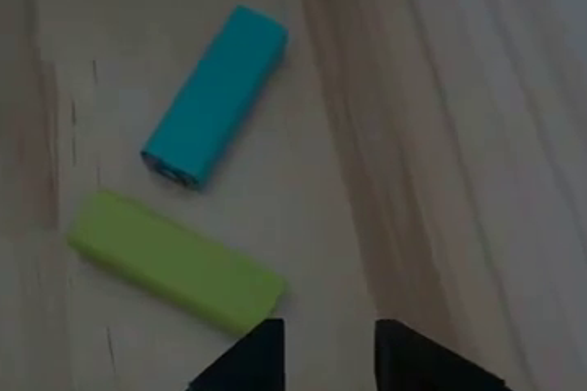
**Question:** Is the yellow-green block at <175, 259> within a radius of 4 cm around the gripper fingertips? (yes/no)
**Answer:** no

